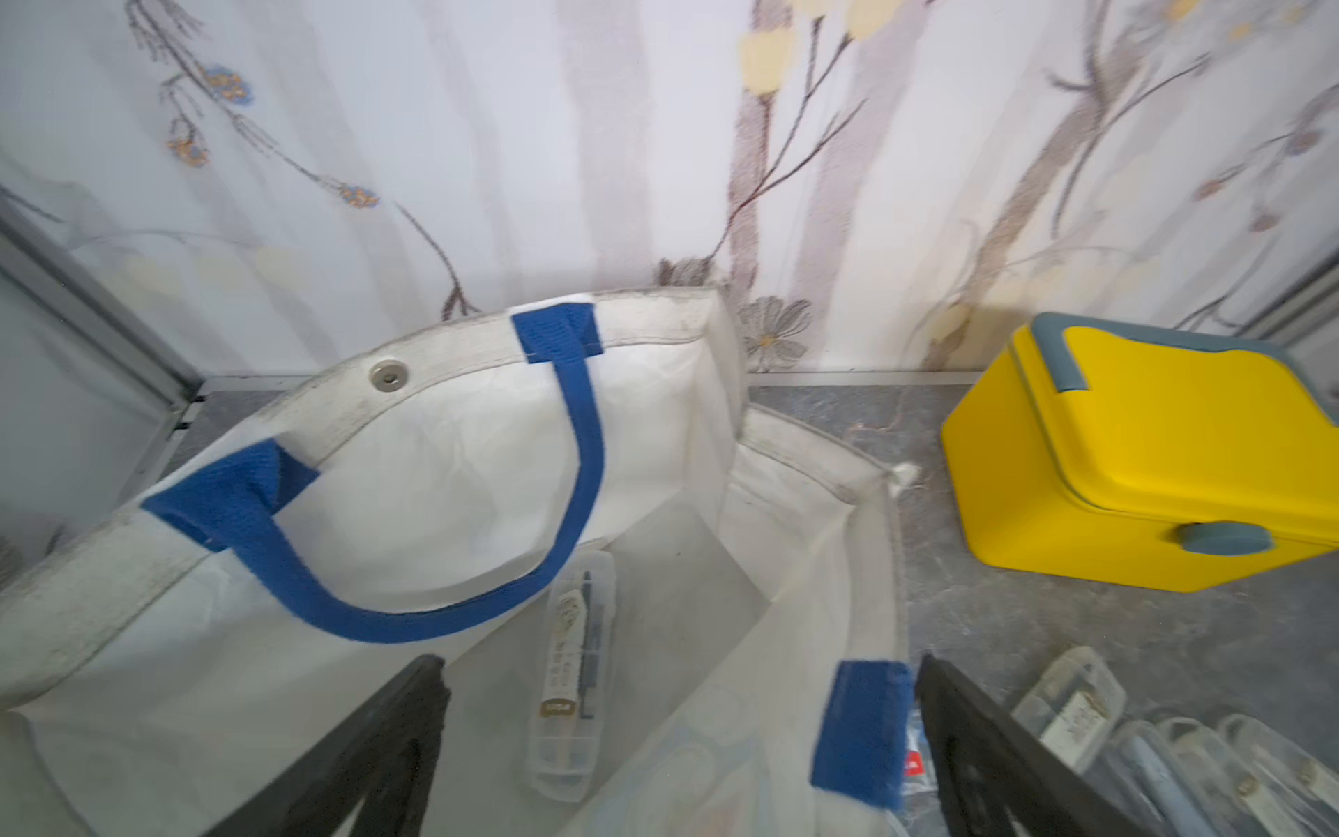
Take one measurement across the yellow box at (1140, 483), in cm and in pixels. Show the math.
Actual span ~ 19.2 cm
Edge pixels: (1127, 584), (1162, 329)
Apparent span = sqrt((1162 - 1127)**2 + (584 - 329)**2) = 257 px
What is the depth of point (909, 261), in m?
0.441
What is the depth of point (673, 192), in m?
0.371
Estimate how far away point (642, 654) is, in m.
0.340
